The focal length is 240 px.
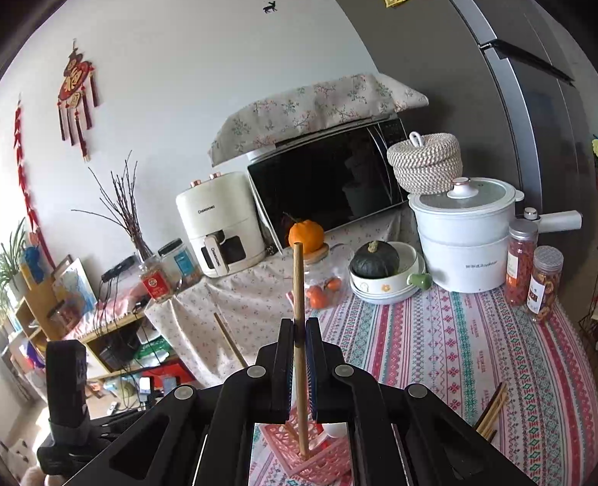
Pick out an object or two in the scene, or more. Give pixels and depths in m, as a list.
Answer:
- pink basket (318, 463): 0.149 m

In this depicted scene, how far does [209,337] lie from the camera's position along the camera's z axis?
2.282 ft

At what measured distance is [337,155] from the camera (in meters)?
0.575

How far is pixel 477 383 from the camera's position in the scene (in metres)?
0.211

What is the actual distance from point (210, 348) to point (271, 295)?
27.8 centimetres

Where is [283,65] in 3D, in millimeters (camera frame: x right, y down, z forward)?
(-62, -715, 751)

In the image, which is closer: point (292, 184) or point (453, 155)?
point (453, 155)

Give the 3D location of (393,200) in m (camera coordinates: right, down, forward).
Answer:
(0.268, -0.124, 0.630)

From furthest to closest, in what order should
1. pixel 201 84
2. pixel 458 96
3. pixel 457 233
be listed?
1. pixel 201 84
2. pixel 458 96
3. pixel 457 233

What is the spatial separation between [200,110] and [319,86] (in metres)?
0.526

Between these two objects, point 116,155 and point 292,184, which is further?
point 116,155

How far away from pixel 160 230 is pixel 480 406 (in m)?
1.097

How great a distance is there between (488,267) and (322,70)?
2.953 ft

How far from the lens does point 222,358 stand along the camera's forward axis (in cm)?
67.0

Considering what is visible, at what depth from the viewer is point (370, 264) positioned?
0.448 metres

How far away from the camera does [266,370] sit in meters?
0.074

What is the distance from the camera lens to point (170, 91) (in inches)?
28.48

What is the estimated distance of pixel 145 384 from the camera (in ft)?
2.398
